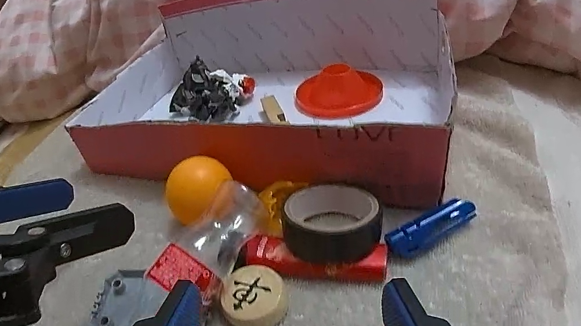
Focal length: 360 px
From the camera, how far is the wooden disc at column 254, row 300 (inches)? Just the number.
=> 5.9
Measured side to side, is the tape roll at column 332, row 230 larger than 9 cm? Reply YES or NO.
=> NO.
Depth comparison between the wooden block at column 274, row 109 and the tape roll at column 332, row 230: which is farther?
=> wooden block
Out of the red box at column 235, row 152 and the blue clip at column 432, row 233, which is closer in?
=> blue clip
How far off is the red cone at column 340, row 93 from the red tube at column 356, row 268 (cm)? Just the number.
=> 15.0
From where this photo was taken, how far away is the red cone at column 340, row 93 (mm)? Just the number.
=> 259
